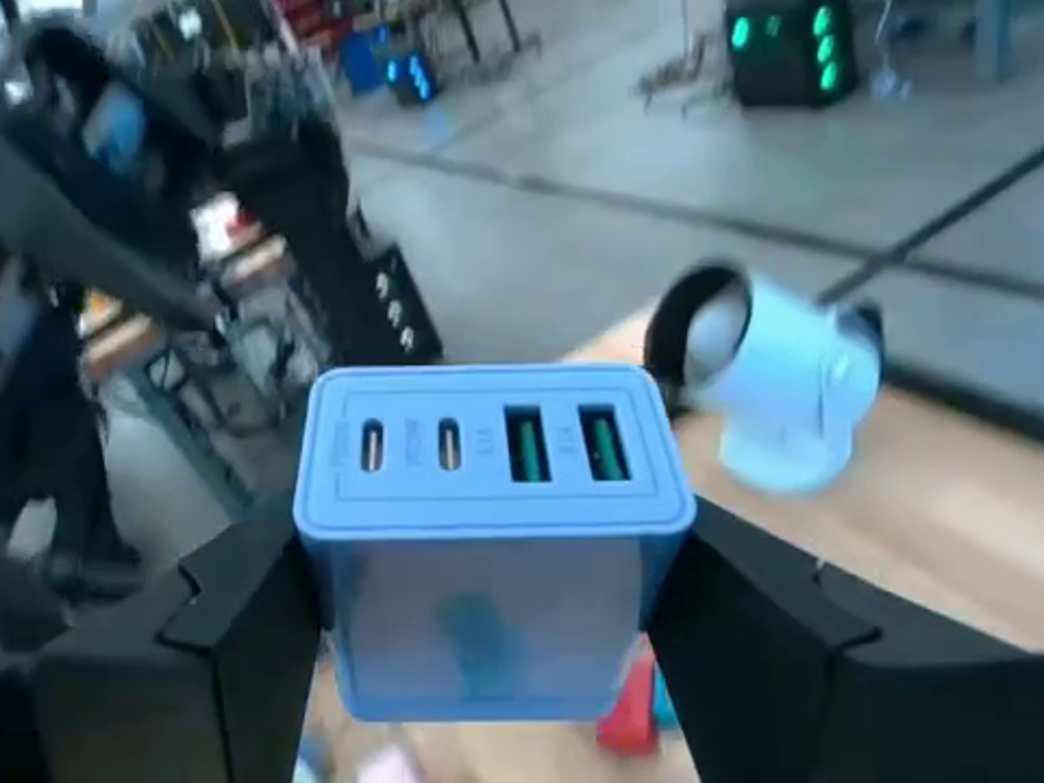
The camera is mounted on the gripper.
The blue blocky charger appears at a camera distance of 7.9 cm.
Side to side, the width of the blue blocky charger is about 4.2 cm.
